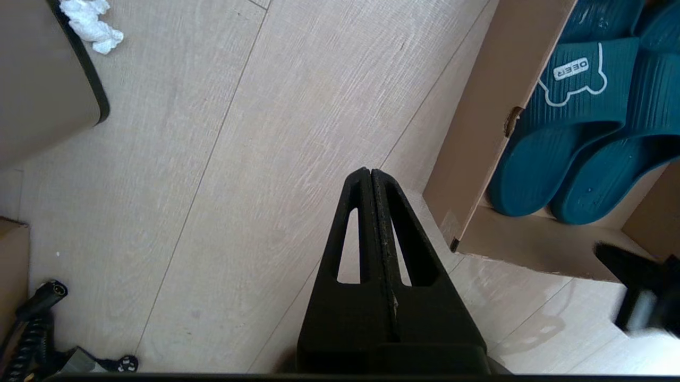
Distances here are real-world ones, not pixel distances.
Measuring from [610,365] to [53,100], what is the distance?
976 millimetres

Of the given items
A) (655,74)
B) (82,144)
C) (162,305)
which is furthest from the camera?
(162,305)

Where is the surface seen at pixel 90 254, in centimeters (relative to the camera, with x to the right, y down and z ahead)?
(-36.7, 8.8, 50.6)

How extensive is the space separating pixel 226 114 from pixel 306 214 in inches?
6.49

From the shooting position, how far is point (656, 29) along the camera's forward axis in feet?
1.079

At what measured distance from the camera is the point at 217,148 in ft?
1.382

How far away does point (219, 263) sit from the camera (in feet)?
1.703

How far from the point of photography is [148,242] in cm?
49.6

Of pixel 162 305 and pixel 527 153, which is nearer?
pixel 527 153

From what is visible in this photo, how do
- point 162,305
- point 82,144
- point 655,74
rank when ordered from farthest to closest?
point 162,305
point 82,144
point 655,74

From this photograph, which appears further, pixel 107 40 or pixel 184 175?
pixel 184 175

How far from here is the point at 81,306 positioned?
55.5cm

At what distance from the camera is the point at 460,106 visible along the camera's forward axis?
0.382 metres

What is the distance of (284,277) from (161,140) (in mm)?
261

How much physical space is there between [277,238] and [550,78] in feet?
1.252

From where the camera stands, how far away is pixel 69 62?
34.4 centimetres

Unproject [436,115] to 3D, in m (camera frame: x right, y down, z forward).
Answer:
(0.113, -0.091, 0.398)

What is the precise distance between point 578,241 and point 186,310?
0.586m

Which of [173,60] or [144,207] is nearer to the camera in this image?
[173,60]

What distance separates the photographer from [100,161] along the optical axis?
1.415 ft

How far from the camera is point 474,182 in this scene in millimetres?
323

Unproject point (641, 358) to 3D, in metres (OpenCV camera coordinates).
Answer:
(0.591, 0.321, 0.667)

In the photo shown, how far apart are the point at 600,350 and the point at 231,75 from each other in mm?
800
